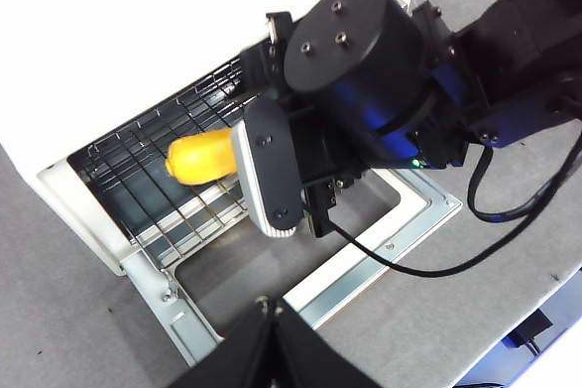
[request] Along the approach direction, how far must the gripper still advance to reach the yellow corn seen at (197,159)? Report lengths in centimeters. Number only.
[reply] 23.6
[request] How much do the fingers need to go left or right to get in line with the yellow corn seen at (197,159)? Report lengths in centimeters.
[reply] left by 5.8
